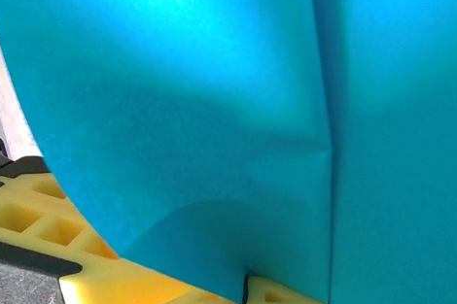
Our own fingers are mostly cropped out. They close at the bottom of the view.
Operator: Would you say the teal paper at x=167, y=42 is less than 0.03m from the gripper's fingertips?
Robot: no
